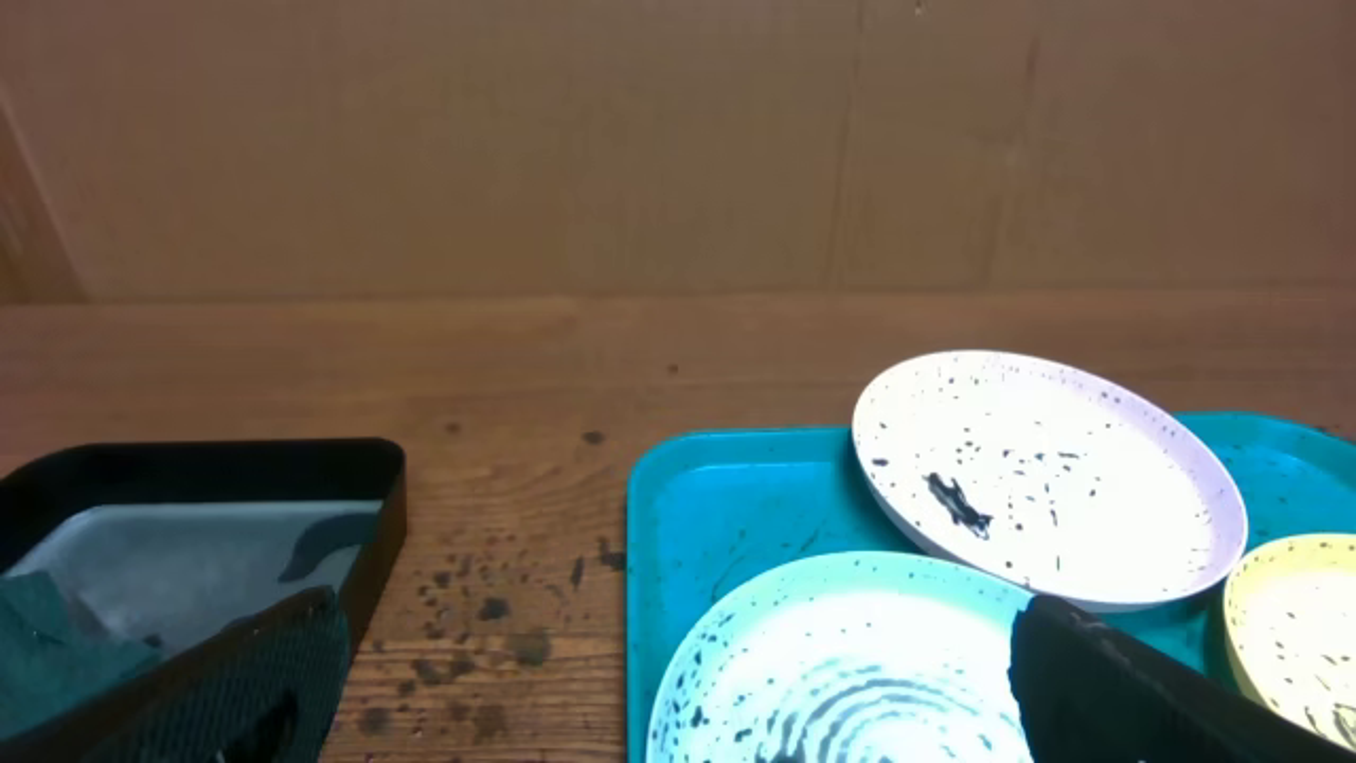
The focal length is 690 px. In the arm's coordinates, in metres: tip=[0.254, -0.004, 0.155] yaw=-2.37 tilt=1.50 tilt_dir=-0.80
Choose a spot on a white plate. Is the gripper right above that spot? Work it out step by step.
White plate: at (1109, 497)
Where the gripper would land: below the image
Offset right in the image ≈ 0.225 m
Offset up in the image ≈ 0.211 m
Image right, in the arm's axes = (cos(yaw), sin(yaw)) = (cos(-2.37), sin(-2.37)) = (-0.717, -0.697)
Image up, in the arm's axes = (-sin(yaw), cos(yaw)) = (0.697, -0.717)
Move = offset right × image right + offset up × image up = 0.225 × (-0.717, -0.697) + 0.211 × (0.697, -0.717) = (-0.014, -0.308) m
Target = tip + move = (0.254, -0.004) + (-0.014, -0.308) = (0.240, -0.312) m
Length of the move = √((-0.014)² + (-0.308)²) = 0.308 m
Lined up (within 0.02 m)? 0.308 ≥ 0.02, so no
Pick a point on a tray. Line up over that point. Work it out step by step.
Tray: at (746, 499)
Where the gripper would land: below the image
Offset right in the image ≈ 0.039 m
Offset up in the image ≈ 0.221 m
Image right, in the arm's axes = (cos(yaw), sin(yaw)) = (cos(-2.37), sin(-2.37)) = (-0.717, -0.697)
Image up, in the arm's axes = (-sin(yaw), cos(yaw)) = (0.697, -0.717)
Move = offset right × image right + offset up × image up = 0.039 × (-0.717, -0.697) + 0.221 × (0.697, -0.717) = (0.126, -0.186) m
Target = tip + move = (0.254, -0.004) + (0.126, -0.186) = (0.380, -0.190) m
Length of the move = √(0.126² + (-0.186)²) = 0.225 m
Already lined up (within 0.02 m)? 0.225 ≥ 0.02, so no
